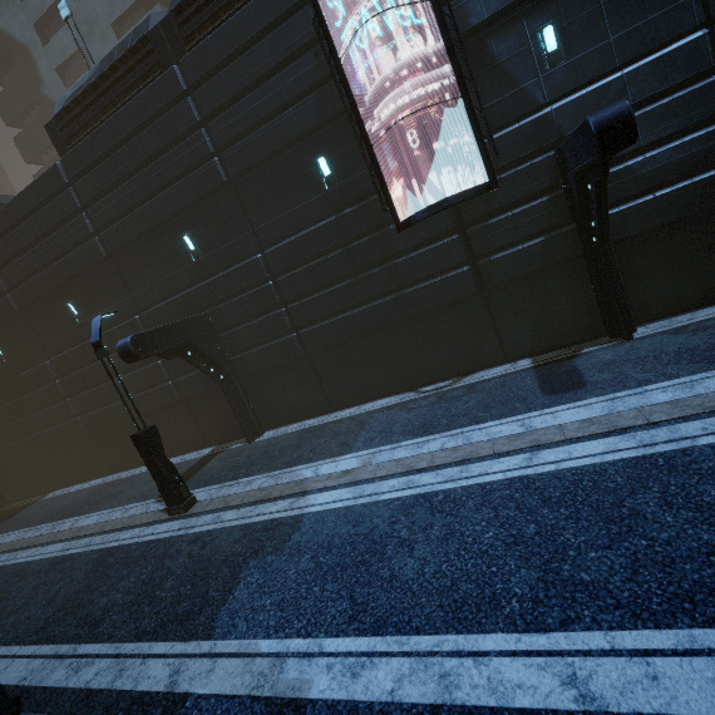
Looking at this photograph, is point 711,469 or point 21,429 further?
point 21,429

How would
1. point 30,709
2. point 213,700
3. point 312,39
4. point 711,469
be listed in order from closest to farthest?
point 213,700, point 711,469, point 30,709, point 312,39

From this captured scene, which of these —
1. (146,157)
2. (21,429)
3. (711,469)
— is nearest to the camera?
(711,469)

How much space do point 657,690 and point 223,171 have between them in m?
14.3

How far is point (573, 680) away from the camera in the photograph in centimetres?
358

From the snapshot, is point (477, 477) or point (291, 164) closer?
point (477, 477)

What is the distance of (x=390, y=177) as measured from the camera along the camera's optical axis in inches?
448

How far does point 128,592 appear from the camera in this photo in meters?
7.93

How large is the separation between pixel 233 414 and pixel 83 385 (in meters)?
8.05

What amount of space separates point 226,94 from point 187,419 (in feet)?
38.3

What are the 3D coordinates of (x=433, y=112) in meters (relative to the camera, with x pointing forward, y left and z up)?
(10.60, -1.98, 6.43)

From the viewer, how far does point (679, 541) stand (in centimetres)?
447

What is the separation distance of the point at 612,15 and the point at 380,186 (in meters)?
6.13

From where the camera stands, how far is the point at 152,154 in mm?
13038

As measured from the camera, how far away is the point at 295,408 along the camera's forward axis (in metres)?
14.6

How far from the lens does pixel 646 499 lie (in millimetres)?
5176

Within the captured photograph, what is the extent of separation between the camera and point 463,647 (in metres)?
4.24

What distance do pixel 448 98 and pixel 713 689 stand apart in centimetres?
1175

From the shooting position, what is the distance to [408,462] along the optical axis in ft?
27.9

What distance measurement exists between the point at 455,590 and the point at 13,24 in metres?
44.3

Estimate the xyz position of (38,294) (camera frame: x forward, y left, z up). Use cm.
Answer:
(1635, 1325, 262)

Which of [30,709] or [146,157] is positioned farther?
[146,157]

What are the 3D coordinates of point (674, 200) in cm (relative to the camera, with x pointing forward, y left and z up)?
(957, -740, 368)
